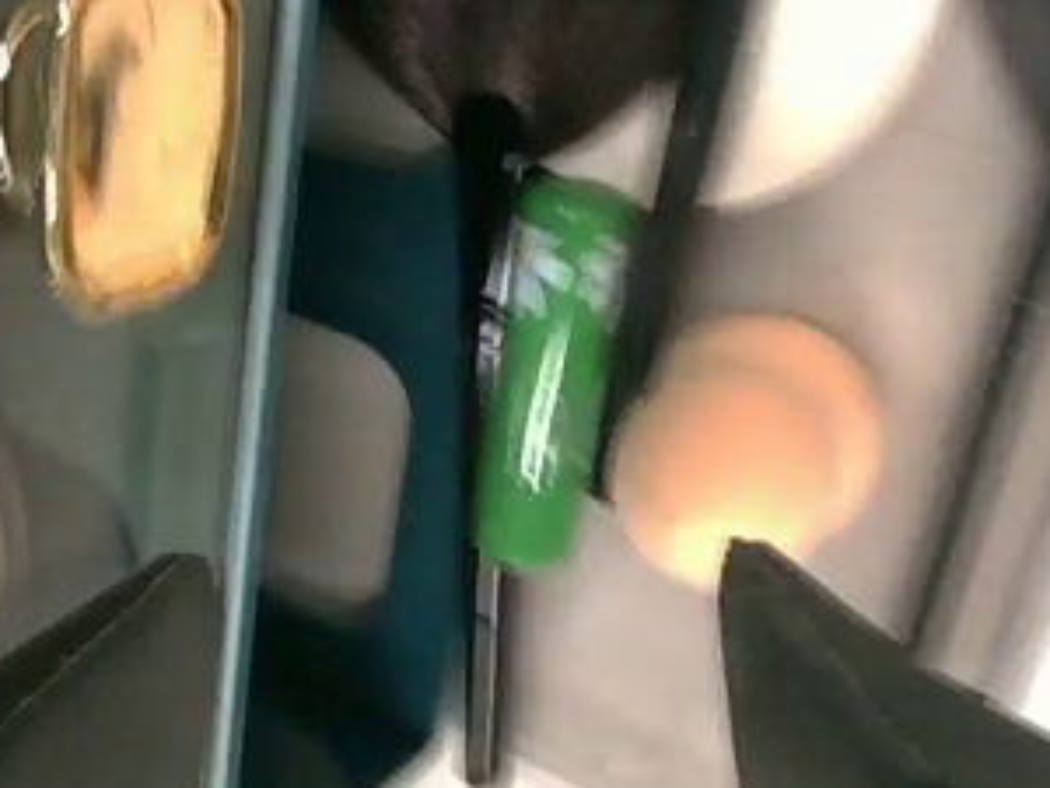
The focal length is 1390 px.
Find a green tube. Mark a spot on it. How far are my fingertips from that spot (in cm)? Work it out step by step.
Where the fingertips would meet: pixel (466, 578), depth ≈ 14.9 cm
Green tube: pixel (572, 222), depth ≈ 23.4 cm
Ahead = object depth − fingertip depth = 23.4 − 14.9 = 8.5 cm
Right of the fingertips ≈ 1.5 cm
Down from the fingertips ≈ -4.9 cm
Straight-line distance = √(ahead² + right² + down²) = √(8.5² + 1.5² + (-4.9)²) = 9.9 cm
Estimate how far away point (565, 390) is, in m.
0.241
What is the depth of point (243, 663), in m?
0.229
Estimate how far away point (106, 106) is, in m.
0.144
